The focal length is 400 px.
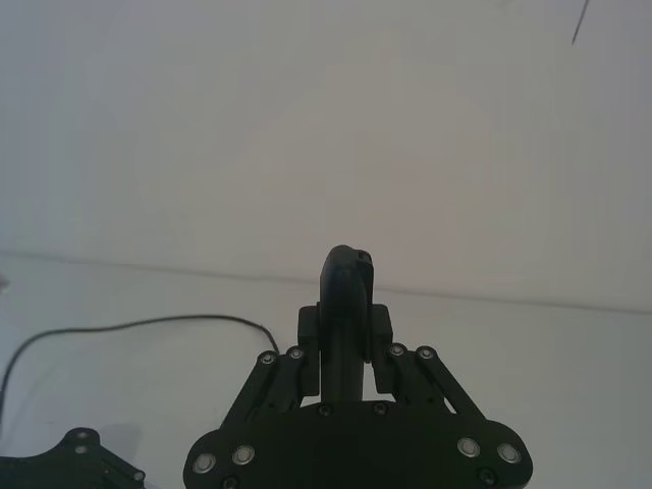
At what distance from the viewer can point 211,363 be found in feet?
1.424

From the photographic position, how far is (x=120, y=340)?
47.5 cm

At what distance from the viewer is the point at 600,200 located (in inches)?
18.97

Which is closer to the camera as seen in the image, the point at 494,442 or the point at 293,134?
the point at 494,442

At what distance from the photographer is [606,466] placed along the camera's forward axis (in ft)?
1.020

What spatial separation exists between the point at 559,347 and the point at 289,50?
476mm

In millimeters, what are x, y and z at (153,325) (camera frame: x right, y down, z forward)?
(-222, 103, 507)

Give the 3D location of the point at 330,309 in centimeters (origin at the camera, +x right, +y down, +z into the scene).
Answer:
(0.1, 2.5, 15.5)

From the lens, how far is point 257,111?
0.543 metres

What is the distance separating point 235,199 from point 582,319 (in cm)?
49.9

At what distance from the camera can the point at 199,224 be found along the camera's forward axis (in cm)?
64.9

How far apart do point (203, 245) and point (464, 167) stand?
0.423 m

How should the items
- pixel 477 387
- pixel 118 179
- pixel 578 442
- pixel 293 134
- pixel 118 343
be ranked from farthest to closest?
pixel 118 179 → pixel 293 134 → pixel 118 343 → pixel 477 387 → pixel 578 442

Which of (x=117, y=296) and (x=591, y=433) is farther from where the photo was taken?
(x=117, y=296)

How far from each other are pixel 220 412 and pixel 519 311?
384 mm

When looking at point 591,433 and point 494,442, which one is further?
point 591,433

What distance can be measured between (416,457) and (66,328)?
1.796ft

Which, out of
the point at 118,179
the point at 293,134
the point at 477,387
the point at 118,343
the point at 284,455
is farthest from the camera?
the point at 118,179

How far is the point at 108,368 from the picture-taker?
16.90 inches

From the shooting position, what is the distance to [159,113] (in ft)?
1.907

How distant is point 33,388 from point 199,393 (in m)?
0.180

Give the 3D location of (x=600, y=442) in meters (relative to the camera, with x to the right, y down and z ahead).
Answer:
(0.227, 0.166, 0.331)

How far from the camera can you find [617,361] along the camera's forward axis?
16.72 inches
